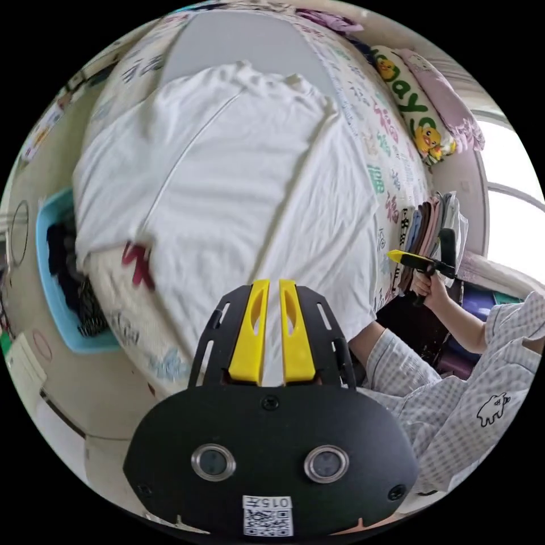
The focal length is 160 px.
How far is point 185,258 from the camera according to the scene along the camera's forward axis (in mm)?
194

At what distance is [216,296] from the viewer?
0.23 m

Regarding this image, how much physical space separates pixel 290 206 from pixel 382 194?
0.38 metres

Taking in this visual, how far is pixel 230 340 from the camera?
7.4cm

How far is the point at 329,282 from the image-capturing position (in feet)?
1.03

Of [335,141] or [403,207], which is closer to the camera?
[335,141]

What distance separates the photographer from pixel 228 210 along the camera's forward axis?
20.8 centimetres

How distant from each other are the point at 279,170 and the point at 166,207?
180 millimetres

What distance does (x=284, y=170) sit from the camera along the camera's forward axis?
0.745 ft

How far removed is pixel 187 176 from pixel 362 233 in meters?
0.36

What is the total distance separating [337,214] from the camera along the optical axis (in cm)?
29.4

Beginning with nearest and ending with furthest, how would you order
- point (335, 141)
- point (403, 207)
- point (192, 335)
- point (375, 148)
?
point (192, 335)
point (335, 141)
point (375, 148)
point (403, 207)

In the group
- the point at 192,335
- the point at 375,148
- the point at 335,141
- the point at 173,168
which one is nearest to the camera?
the point at 173,168

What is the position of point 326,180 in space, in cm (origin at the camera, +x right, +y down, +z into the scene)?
(10.0, -18.6, 26.5)

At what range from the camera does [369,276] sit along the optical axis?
1.289 feet

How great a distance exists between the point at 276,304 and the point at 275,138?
11.35 inches

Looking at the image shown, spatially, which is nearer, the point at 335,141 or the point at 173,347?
the point at 173,347

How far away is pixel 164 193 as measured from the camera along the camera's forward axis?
16.2cm

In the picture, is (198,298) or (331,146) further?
(331,146)

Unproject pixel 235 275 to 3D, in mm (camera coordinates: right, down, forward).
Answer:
(-59, -3, 234)

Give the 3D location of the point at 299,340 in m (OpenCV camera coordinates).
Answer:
(0.012, 0.031, 0.074)

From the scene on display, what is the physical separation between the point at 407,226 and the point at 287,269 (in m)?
0.58

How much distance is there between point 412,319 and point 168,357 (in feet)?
4.51
